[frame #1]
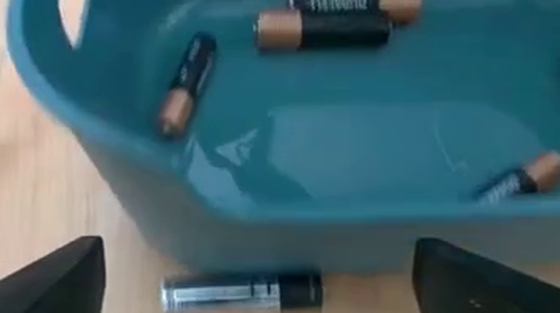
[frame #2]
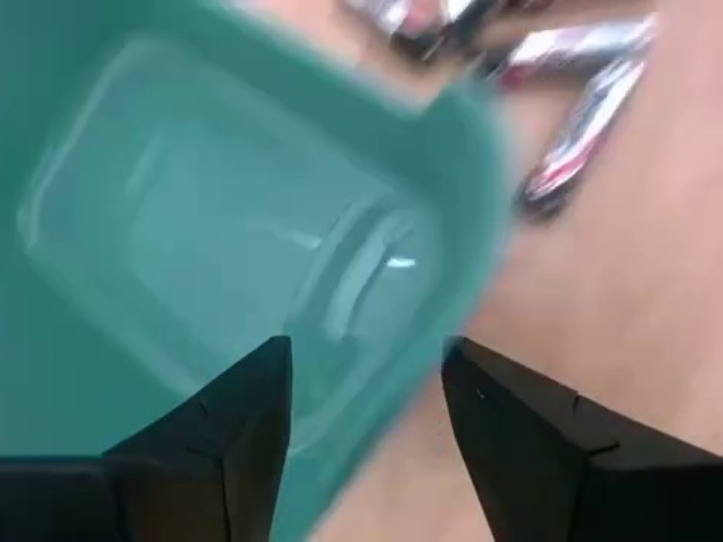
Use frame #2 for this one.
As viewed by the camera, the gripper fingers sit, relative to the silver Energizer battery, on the left.
